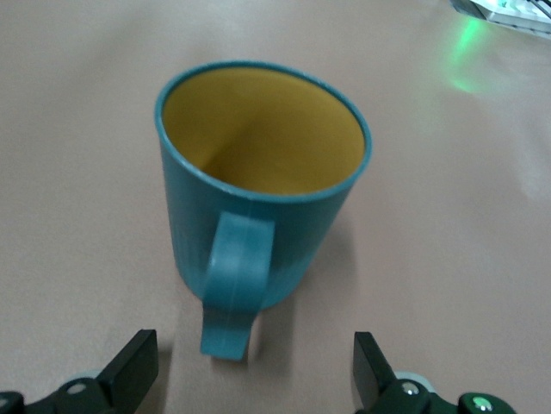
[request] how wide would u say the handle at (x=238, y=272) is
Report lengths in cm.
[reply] 1.7 cm
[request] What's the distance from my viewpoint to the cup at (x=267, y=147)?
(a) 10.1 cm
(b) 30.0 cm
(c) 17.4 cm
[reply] (c) 17.4 cm
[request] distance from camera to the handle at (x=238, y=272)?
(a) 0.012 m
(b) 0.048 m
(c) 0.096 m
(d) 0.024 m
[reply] (c) 0.096 m
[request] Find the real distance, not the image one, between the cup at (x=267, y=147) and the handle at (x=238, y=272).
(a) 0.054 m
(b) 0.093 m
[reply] (b) 0.093 m
